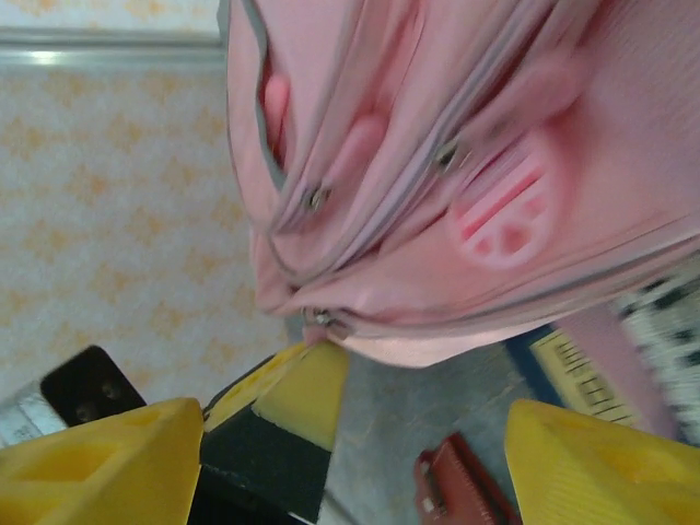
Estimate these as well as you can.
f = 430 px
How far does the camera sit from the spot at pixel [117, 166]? 0.620 metres
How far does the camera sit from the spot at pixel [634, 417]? 0.160 metres
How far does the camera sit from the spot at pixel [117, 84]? 0.628 metres
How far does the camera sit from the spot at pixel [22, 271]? 0.564 metres
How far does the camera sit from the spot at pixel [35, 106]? 0.583 metres
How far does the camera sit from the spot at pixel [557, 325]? 0.180 metres
